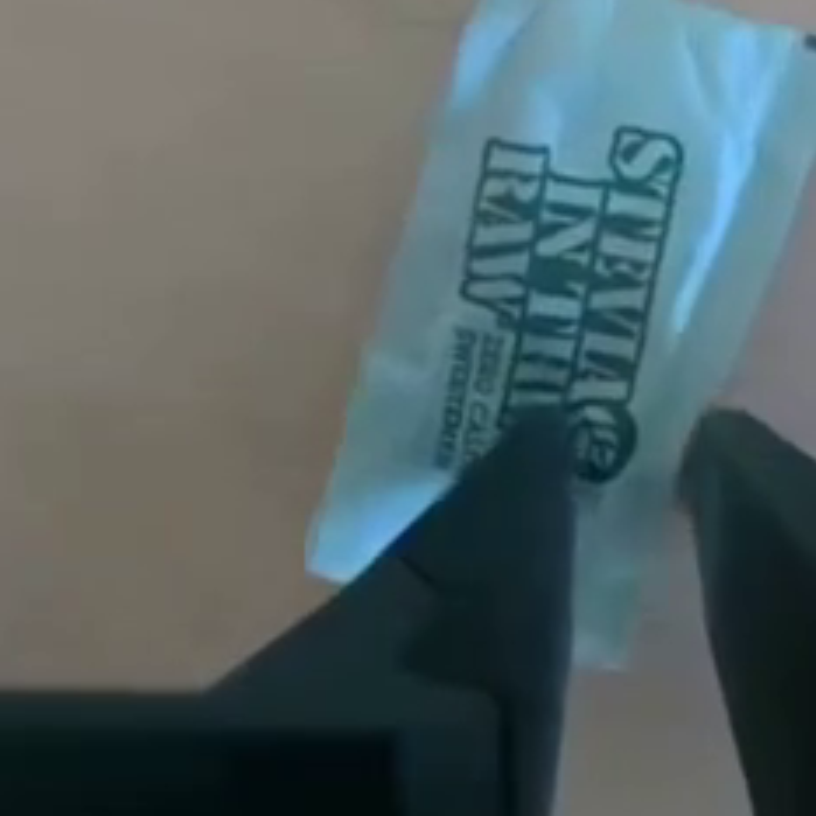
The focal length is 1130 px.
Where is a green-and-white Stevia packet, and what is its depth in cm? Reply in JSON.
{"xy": [565, 309], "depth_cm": 10.0}
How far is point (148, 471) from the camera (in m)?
0.10
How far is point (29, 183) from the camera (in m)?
0.10
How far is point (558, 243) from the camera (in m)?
0.10
